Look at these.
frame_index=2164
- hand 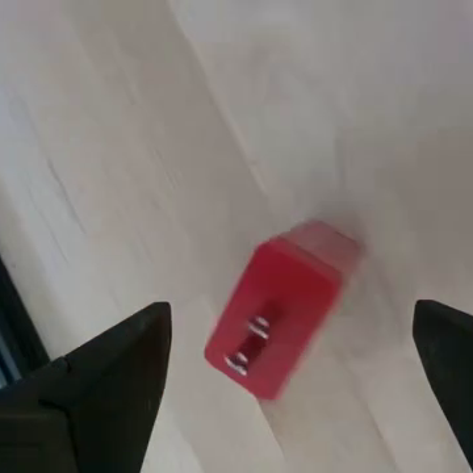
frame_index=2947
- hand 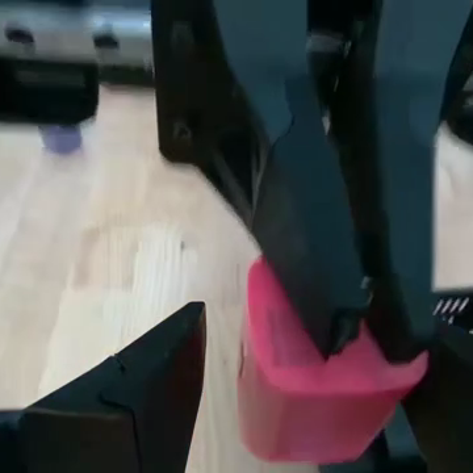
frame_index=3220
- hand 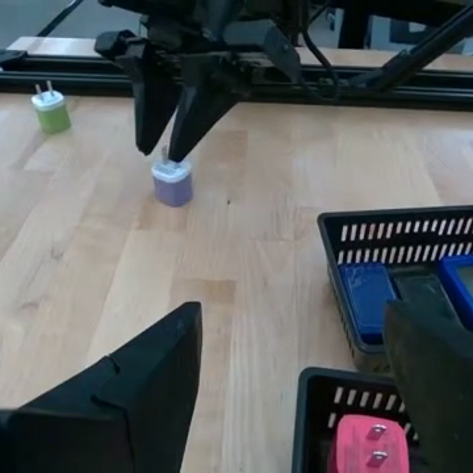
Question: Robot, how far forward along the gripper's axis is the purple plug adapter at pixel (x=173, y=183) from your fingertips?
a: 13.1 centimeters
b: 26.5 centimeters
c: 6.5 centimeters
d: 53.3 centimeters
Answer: b

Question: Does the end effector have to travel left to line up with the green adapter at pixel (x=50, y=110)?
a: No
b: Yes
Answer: b

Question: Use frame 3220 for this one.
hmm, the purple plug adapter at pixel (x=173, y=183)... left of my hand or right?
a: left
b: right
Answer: a

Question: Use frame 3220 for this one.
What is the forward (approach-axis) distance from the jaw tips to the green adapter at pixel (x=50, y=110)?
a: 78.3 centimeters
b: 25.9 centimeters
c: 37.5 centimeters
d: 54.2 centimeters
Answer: c

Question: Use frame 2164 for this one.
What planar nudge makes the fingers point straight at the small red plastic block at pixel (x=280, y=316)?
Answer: left by 0.2 centimeters; down by 0.7 centimeters

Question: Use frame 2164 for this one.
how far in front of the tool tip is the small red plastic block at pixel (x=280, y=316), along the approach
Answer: 1.1 centimeters

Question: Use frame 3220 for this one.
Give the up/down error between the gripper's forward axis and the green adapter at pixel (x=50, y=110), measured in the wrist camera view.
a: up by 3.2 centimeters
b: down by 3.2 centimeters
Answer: a

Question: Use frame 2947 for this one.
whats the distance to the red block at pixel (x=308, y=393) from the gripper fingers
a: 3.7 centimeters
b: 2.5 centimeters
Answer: a

